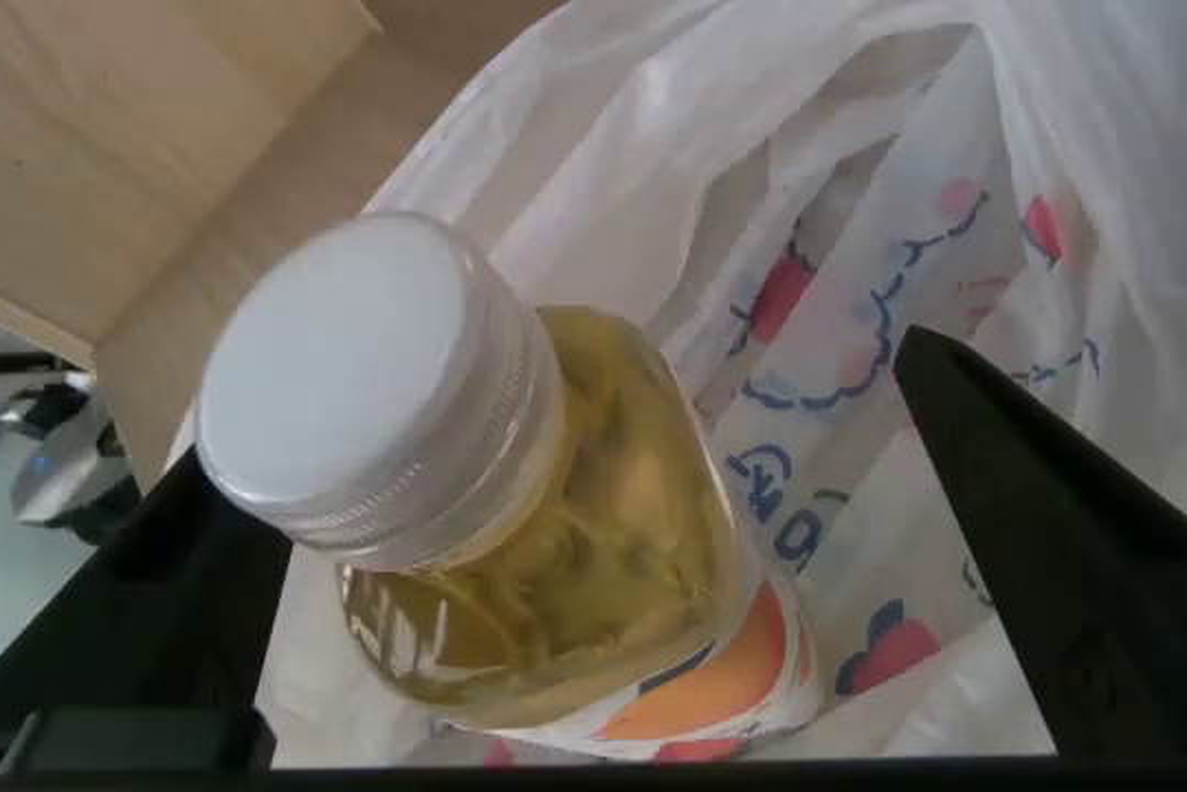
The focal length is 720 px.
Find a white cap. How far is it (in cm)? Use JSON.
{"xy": [381, 405], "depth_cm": 6.8}
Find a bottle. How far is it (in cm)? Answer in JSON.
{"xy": [449, 430], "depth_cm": 6.7}
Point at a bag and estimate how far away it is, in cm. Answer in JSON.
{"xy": [790, 177], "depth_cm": 27.1}
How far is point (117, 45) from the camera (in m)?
0.458
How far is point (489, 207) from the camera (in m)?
0.252
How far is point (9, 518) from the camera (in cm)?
189.8
